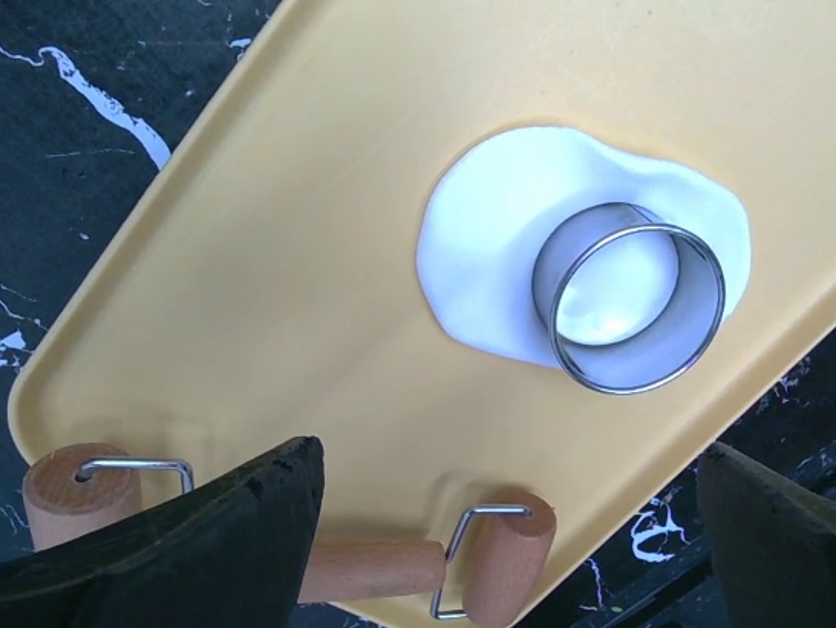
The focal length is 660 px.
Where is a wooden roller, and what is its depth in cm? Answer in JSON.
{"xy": [513, 536], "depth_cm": 25.8}
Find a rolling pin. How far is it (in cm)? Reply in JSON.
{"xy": [360, 570], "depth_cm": 25.2}
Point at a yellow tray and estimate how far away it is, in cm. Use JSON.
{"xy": [247, 333], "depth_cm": 22.4}
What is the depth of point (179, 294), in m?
0.21
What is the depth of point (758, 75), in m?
0.22
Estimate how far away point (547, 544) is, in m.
0.26
